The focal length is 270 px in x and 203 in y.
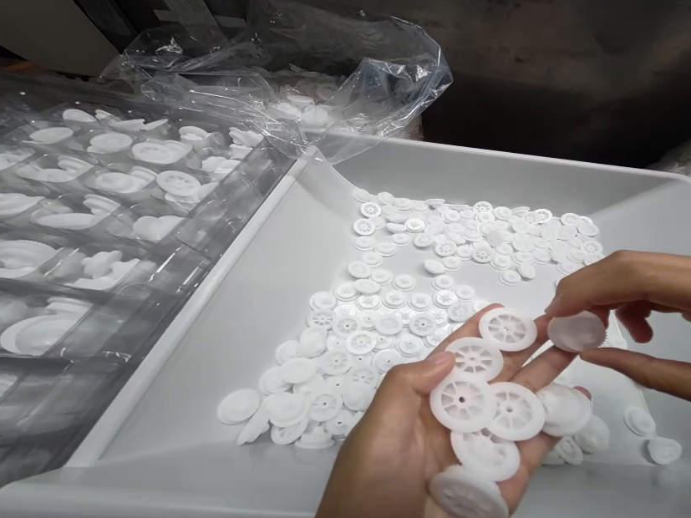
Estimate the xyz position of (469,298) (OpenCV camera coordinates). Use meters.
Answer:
(0.134, 0.057, 0.268)

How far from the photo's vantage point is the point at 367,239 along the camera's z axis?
1.103ft

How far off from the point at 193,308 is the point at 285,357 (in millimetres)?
88

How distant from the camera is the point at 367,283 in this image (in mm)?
294

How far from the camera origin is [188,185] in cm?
26.9

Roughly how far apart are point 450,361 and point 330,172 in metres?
0.330

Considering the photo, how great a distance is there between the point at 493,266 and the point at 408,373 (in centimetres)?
24.8

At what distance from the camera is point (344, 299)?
29.0 cm

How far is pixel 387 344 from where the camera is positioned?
9.80 inches

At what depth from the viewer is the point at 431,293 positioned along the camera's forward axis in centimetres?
28.0

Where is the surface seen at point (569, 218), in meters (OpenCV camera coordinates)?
(0.315, -0.077, 0.314)

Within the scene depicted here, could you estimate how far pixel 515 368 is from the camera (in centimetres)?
11.5

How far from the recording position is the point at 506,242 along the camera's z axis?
30.9 cm

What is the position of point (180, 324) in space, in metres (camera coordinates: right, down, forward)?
(-0.104, 0.058, 0.215)

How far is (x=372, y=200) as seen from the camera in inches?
14.77
